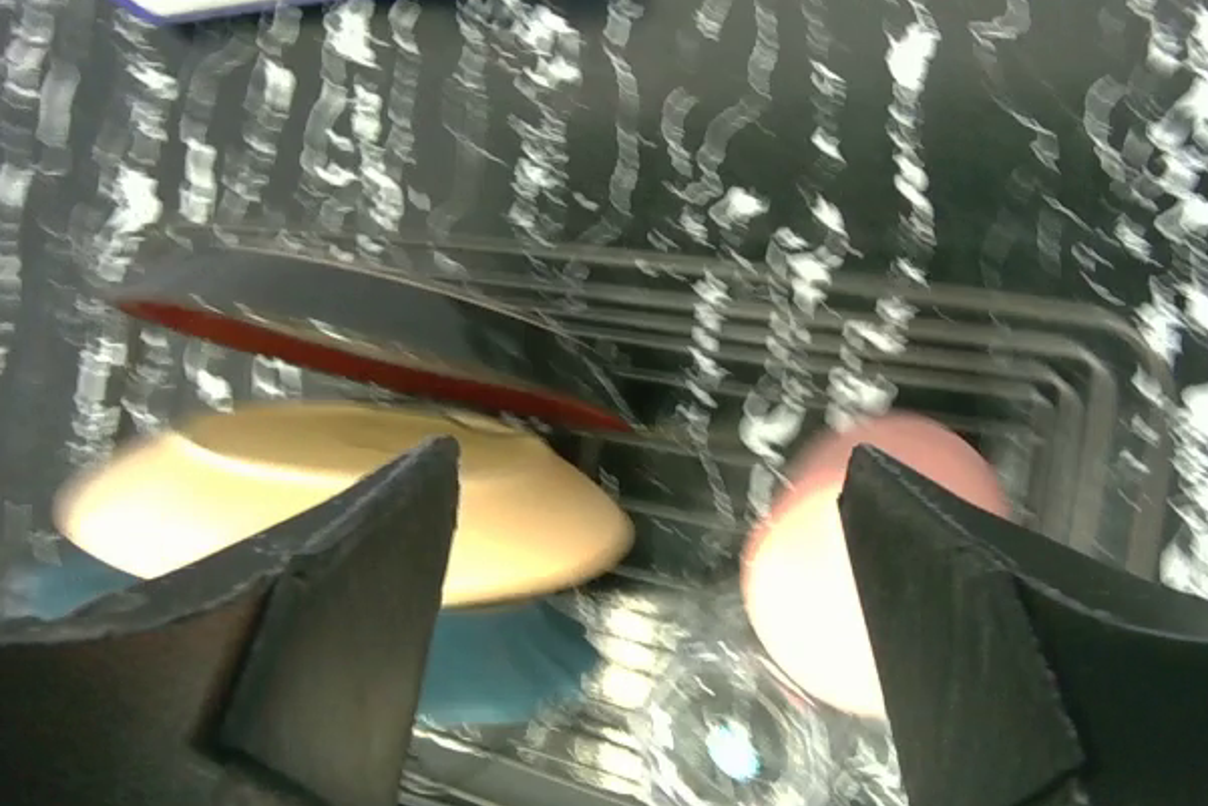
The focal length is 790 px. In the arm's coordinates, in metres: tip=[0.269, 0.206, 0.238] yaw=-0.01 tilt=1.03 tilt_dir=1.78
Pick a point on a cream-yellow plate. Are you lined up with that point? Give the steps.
Cream-yellow plate: pixel (208, 483)
Spot straight below the gripper: (814, 459)
Gap right in the image ~ -0.157 m
Gap up in the image ~ -0.007 m
Image right, in the arm's axes = (cos(yaw), sin(yaw)) = (cos(-0.01), sin(-0.01)) = (1.000, -0.010)
Image up, in the arm's axes = (-sin(yaw), cos(yaw)) = (0.010, 1.000)
Move = gap right * image right + gap up * image up = -0.157 * (1.000, -0.010) + (-0.007) * (0.010, 1.000) = (-0.157, -0.005) m
New position = tip + move = (0.269, 0.206) + (-0.157, -0.005) = (0.112, 0.201) m
Length of the move = sqrt((-0.157)**2 + (-0.005)**2) = 0.157 m
Lined up (within 0.02 m)? 0.157 >= 0.02, so no
